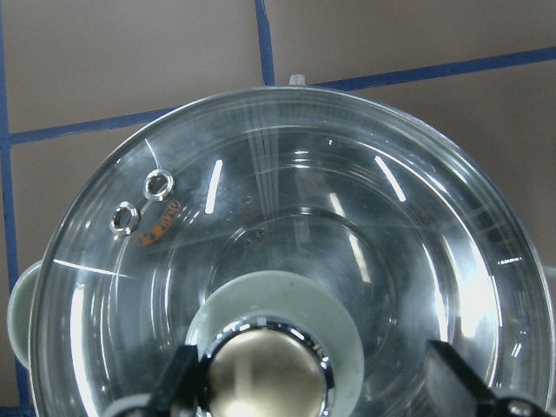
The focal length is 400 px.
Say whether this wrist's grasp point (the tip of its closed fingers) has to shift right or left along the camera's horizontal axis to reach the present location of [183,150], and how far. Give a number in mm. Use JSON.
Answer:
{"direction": "left", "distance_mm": 62}

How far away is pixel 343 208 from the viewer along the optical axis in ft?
0.887

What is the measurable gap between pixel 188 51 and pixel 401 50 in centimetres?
17.7

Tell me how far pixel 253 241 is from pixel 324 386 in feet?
0.535

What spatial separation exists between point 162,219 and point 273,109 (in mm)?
87

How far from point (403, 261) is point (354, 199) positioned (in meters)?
0.050

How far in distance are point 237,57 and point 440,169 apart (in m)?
0.213

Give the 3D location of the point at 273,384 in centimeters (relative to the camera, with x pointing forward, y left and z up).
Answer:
(12.7, 0.2, -5.5)

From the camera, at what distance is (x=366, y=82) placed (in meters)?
0.324

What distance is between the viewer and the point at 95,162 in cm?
34.9

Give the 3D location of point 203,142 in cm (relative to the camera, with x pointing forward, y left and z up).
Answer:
(21.1, 4.0, 3.5)

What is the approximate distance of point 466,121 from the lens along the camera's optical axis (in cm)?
31.3

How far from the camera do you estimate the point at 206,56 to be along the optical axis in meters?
0.343

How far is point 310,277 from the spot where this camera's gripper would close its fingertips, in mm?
121

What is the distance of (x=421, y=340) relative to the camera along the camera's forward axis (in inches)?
9.95

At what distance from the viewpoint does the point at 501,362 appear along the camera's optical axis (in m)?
0.189

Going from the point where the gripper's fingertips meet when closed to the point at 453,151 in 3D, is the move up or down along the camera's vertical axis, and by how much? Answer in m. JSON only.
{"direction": "up", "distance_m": 0.084}

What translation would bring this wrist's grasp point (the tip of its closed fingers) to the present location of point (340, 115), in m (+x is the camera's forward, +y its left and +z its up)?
(0.042, -0.019, 0.104)

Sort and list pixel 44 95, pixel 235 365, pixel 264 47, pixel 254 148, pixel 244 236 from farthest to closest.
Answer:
pixel 44 95 > pixel 264 47 > pixel 244 236 > pixel 254 148 > pixel 235 365

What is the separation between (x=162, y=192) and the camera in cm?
21.7

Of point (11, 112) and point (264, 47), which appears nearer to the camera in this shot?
point (264, 47)

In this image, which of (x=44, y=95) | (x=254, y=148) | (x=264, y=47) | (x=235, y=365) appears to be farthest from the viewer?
(x=44, y=95)

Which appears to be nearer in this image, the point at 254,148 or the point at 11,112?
the point at 254,148

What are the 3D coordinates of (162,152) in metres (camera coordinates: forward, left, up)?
(0.206, 0.060, 0.029)

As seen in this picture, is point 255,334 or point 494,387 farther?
point 494,387

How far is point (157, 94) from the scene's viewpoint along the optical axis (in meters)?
0.346

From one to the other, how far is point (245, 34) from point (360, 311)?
0.791ft
